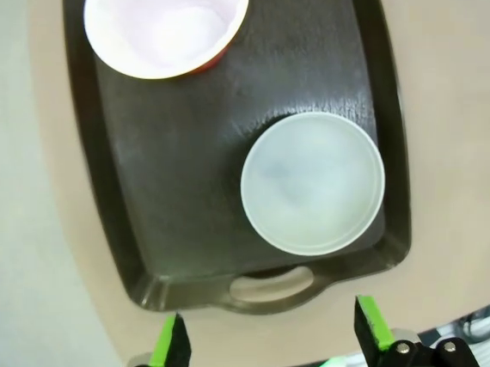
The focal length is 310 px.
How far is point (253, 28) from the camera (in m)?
0.25
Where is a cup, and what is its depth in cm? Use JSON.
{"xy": [166, 22], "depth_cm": 22.9}
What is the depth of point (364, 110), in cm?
27.6
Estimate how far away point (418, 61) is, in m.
0.28
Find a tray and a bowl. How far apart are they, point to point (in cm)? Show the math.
Tray: pixel (171, 169), depth ~ 27.4 cm
Bowl: pixel (313, 181), depth ~ 26.7 cm
Gap in the image plane ~ 12.6 cm
Depth gap = 27.4 - 26.7 = 0.7 cm
Straight-line distance = sqrt(gap in the image plane**2 + depth gap**2) = sqrt(12.6**2 + 0.7**2) = 12.6 cm
